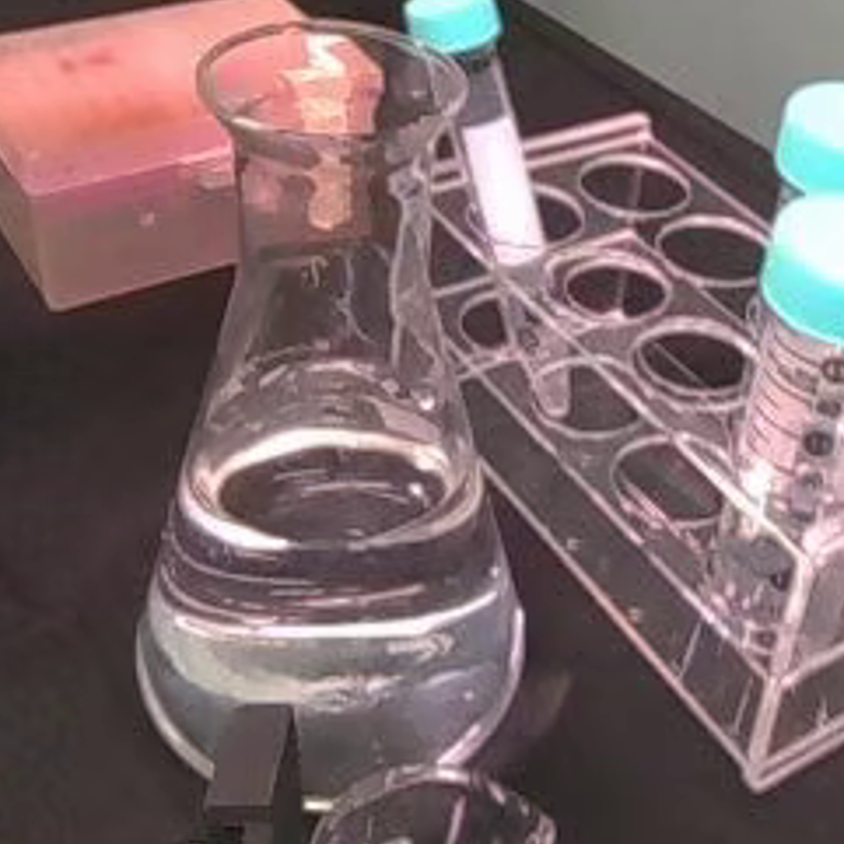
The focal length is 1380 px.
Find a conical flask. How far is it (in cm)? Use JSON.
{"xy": [327, 576], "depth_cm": 26.4}
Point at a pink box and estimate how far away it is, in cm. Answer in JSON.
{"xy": [92, 145], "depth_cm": 40.1}
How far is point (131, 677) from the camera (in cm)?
31.0
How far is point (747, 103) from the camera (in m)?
1.08
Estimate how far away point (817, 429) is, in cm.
26.5
